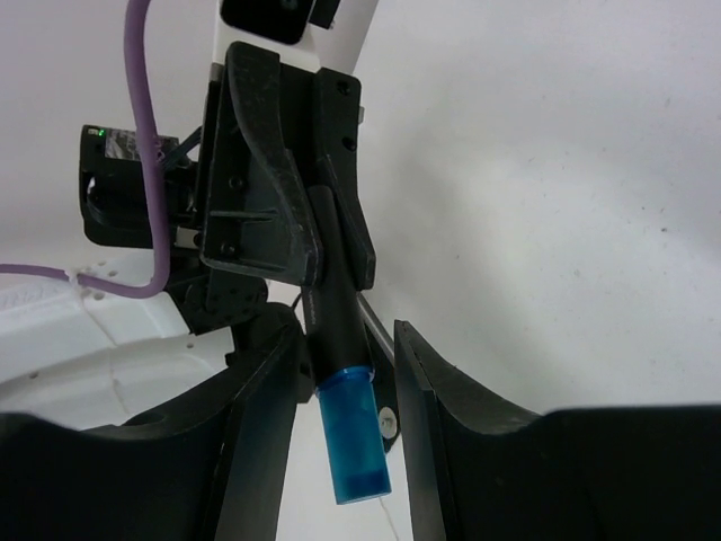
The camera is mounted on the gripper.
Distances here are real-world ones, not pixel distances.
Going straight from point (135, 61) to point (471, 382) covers 16.9 cm.
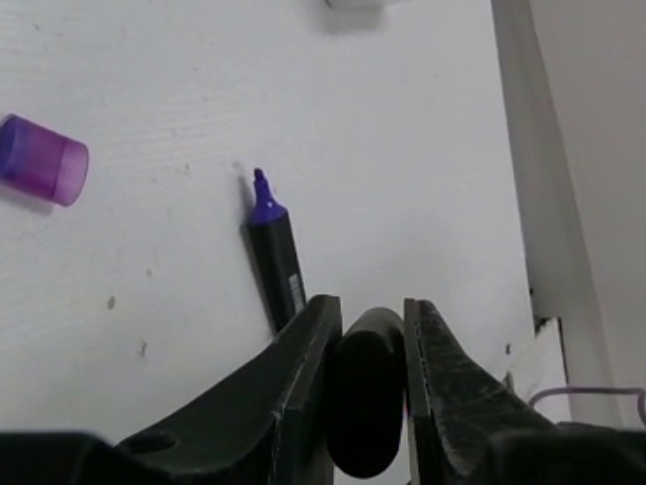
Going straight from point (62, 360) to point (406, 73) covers 37.3 cm.
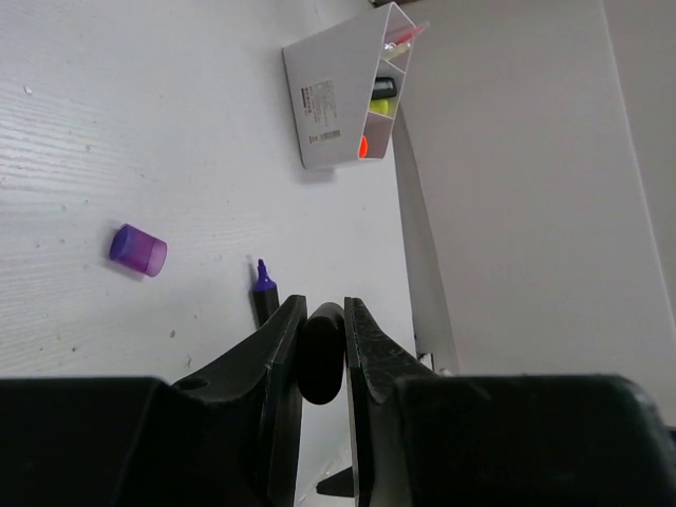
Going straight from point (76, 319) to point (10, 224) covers 6.2 cm.
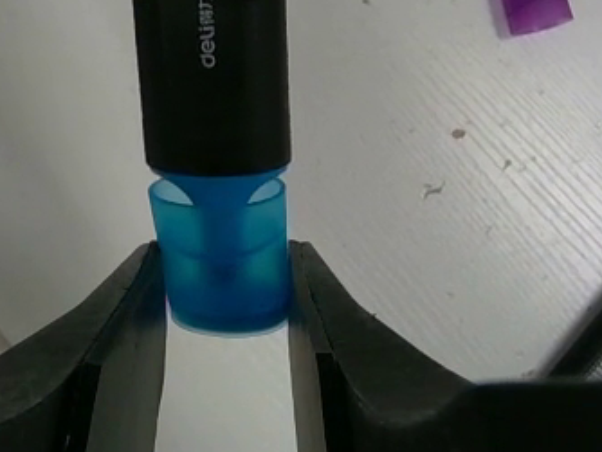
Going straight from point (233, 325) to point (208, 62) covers 5.1 cm.
